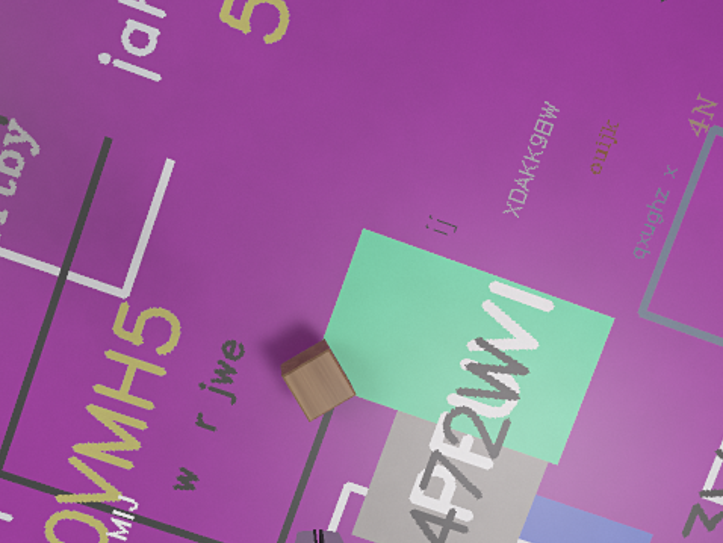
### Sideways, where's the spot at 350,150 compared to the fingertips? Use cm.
1.8 cm right

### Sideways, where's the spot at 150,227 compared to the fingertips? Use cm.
5.8 cm left

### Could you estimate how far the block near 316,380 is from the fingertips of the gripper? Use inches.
Approx. 3.5 in

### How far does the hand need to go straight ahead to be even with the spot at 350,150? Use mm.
Approx. 103 mm

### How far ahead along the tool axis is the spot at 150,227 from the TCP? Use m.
Approx. 0.103 m

